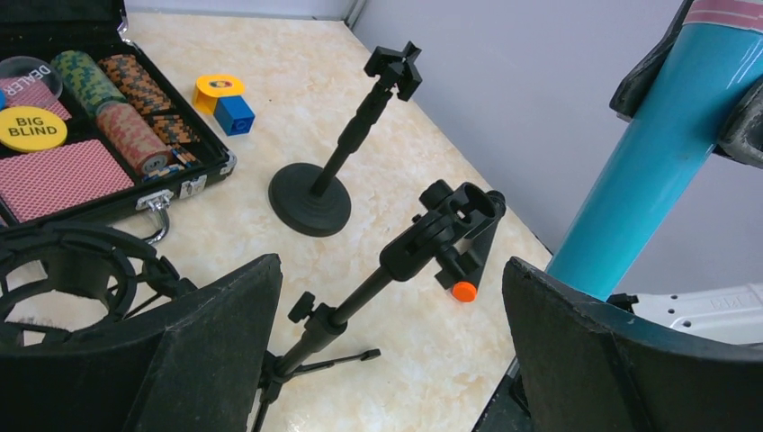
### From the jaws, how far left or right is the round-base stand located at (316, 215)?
It comes to 8.9 cm to the left.

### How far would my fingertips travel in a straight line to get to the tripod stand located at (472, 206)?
About 8.8 cm straight-line.

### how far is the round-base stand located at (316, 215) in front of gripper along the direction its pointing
Roughly 23.0 cm.

